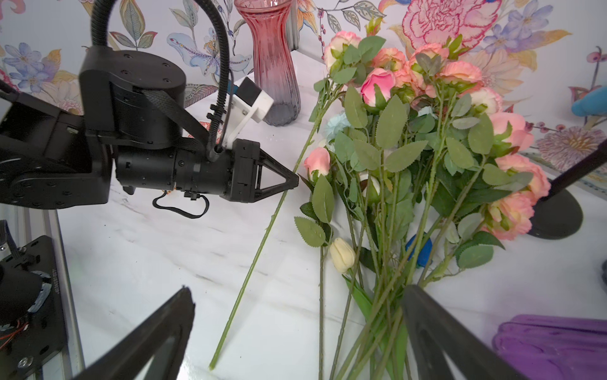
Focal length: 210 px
Need depth of the pink vase from the camera. [millimetres]
338

wrist view, how much up or down to line the jaws with the pink vase? [millimetres] Positive means down.
-159

Is the gripper more to the left than the pink vase is? Return a boolean.
false

